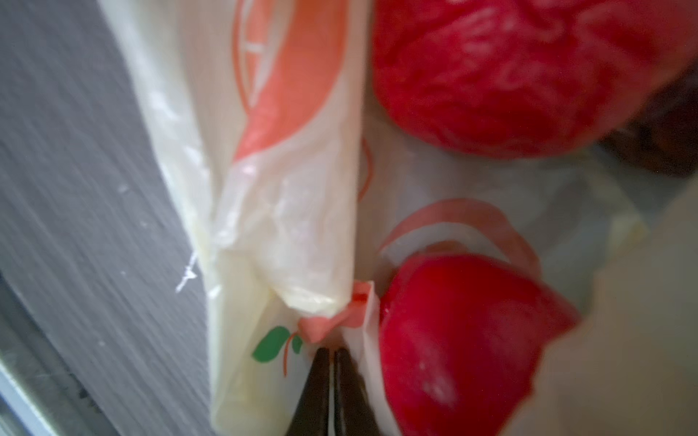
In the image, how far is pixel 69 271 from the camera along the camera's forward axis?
0.109 m

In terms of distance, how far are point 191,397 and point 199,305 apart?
1.60 inches

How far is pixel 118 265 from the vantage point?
0.354 ft

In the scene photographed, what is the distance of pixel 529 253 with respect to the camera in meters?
0.093

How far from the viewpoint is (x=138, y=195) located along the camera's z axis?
0.105 m

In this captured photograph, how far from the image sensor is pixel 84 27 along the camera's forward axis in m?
0.101

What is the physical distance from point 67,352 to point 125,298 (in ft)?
0.126

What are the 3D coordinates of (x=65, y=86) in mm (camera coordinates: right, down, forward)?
(-116, -53, 103)

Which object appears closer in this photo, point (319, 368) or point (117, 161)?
point (319, 368)

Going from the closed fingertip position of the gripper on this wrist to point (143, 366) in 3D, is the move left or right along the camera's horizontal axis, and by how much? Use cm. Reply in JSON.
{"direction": "left", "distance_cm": 8.9}

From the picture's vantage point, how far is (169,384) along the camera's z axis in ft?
0.362

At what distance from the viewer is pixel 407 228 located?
95mm

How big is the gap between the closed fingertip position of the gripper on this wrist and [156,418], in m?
0.093

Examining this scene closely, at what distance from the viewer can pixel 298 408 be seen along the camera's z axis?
65 mm

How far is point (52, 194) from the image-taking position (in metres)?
0.106

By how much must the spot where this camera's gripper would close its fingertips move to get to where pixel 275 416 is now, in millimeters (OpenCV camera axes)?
(-25, 20, -2)

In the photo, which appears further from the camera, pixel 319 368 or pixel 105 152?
pixel 105 152

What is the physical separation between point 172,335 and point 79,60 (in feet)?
0.380

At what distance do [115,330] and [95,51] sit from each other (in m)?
0.112

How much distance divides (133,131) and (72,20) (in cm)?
4.9

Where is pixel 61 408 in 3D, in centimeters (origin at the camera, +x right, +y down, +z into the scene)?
(-13.0, 8.3, 11.4)

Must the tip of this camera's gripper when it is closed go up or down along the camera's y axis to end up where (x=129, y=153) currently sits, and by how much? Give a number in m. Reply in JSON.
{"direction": "up", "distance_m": 0.077}

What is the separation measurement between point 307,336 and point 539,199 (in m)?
0.098

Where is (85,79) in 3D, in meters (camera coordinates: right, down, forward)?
(-0.107, -0.055, 0.103)

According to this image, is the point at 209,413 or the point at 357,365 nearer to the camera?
the point at 357,365
